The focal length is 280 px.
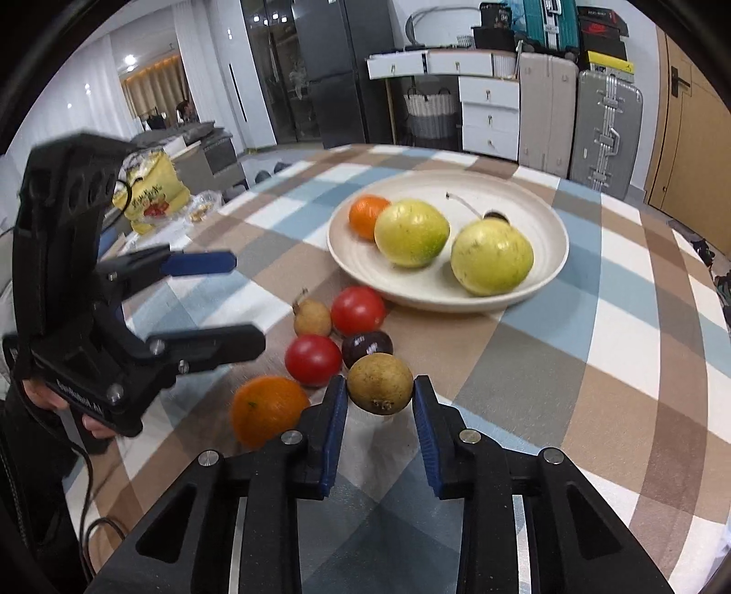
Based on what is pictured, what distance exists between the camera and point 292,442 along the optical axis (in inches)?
3.02

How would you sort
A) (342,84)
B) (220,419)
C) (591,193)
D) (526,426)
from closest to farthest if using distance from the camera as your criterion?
(526,426), (220,419), (591,193), (342,84)

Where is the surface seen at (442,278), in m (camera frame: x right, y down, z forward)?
(0.045, -0.028, 0.197)

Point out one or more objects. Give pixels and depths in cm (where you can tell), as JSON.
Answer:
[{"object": "brown longan", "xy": [379, 383], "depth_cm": 11.2}, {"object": "yellow bag", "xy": [150, 196]}]

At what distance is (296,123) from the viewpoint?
2142mm

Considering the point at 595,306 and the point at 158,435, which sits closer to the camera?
the point at 158,435

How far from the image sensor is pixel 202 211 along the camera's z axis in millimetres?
607

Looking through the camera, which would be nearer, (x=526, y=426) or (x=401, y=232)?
(x=526, y=426)

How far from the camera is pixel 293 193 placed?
359 millimetres

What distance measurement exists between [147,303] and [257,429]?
0.271 metres

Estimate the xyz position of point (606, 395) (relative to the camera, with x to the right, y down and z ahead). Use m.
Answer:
(0.136, 0.047, 0.122)

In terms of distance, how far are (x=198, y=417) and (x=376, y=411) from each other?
0.127m

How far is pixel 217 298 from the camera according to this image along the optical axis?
228 mm

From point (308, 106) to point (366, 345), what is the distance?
2663 mm

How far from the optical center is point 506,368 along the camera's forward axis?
148 mm

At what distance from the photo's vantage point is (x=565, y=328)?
0.158 metres

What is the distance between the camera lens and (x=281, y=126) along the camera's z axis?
2.283m

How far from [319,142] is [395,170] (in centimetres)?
240.3
